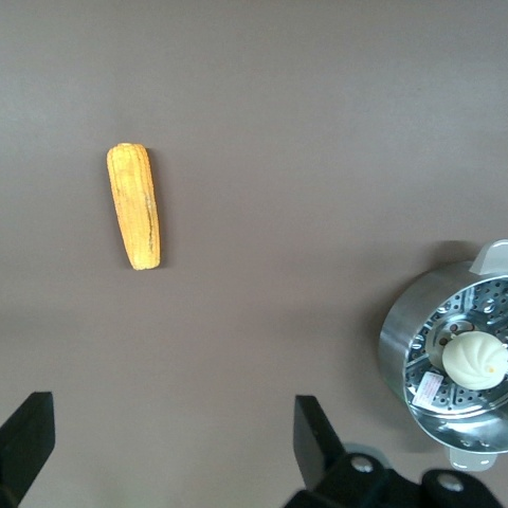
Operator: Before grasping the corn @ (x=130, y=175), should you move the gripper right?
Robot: no
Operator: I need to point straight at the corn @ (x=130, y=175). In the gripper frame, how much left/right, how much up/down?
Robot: 7.3 cm left, then 11.6 cm up
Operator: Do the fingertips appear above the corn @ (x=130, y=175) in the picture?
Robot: no
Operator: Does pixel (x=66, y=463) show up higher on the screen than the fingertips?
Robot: no
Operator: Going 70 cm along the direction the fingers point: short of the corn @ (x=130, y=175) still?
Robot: no
